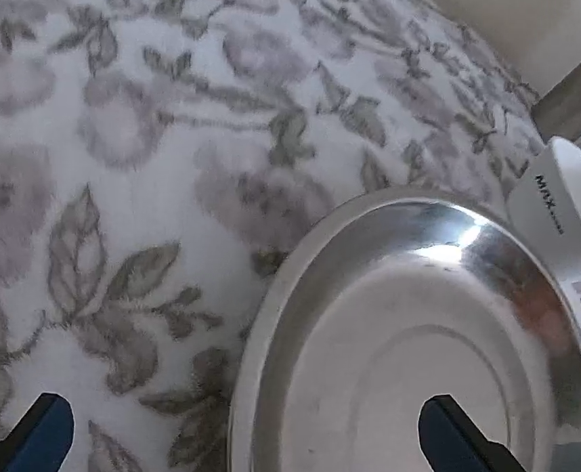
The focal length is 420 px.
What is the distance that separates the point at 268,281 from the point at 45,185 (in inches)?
4.18

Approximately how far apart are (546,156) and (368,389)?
0.674ft

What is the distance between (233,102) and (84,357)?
15.3 cm

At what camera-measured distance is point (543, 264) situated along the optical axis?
0.721 feet

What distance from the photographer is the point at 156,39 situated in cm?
22.3

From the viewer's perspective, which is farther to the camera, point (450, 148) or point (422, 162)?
point (450, 148)

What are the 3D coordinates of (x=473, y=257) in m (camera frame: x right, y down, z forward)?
(0.105, 0.010, 0.222)

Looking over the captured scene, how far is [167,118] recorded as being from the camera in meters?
0.197

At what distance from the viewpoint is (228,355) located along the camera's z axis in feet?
0.510

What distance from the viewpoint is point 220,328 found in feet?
0.523

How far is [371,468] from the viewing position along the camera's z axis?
15.7 cm

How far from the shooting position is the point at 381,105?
0.905 feet

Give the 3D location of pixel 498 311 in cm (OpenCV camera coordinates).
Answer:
(13.0, 4.3, 23.2)

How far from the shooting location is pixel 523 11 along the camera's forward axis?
437mm

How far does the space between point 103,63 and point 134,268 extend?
0.408 ft

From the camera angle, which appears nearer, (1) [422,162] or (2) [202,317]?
(2) [202,317]

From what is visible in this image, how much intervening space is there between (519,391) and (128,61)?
0.977 feet

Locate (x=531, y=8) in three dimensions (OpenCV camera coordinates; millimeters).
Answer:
(329, -310, 428)

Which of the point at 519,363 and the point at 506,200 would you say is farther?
the point at 506,200

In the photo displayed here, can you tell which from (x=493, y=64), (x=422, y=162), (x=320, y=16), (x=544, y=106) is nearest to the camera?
(x=422, y=162)

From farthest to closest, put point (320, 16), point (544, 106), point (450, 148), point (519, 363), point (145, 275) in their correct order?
1. point (544, 106)
2. point (320, 16)
3. point (450, 148)
4. point (519, 363)
5. point (145, 275)

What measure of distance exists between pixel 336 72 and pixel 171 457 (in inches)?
9.99

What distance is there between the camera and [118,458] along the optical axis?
121mm
